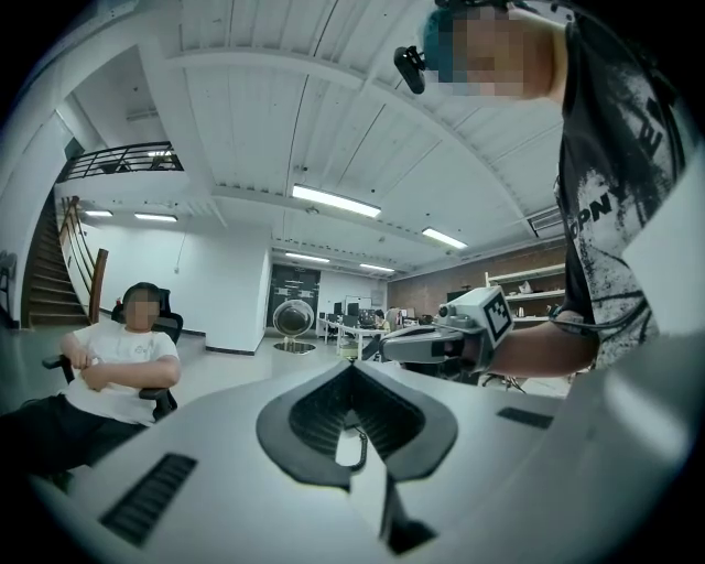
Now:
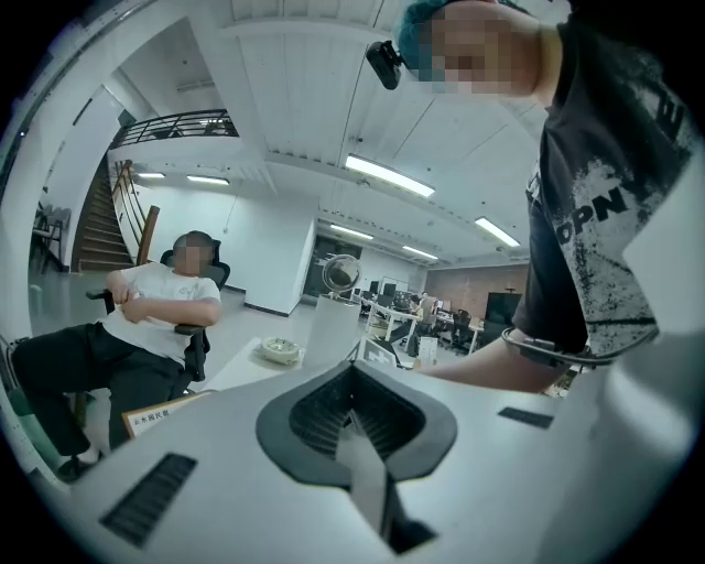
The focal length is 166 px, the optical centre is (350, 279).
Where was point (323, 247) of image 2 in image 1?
[281, 275]
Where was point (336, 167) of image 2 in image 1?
[284, 197]
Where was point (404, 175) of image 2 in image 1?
[350, 199]
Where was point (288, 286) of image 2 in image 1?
[249, 323]
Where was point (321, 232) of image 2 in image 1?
[277, 261]
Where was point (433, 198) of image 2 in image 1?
[380, 217]
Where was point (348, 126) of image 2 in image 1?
[292, 155]
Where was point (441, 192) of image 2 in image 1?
[386, 210]
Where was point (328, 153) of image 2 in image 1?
[275, 184]
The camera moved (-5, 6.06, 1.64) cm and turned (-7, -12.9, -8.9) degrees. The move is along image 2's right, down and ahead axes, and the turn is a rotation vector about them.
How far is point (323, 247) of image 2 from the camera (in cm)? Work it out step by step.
Same point in image 1: (281, 275)
Lens distortion: small
With the camera's turn undone = (281, 275) rotated by (7, 12.9, 8.9) degrees = (324, 248)
Shift in x = 324 - 323 = 1 px, too small to triangulate
Estimated depth ~ 480.5 cm
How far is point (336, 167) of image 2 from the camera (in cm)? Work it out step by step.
Same point in image 1: (284, 197)
Lens distortion: too large to triangulate
Estimated depth ~ 243.4 cm
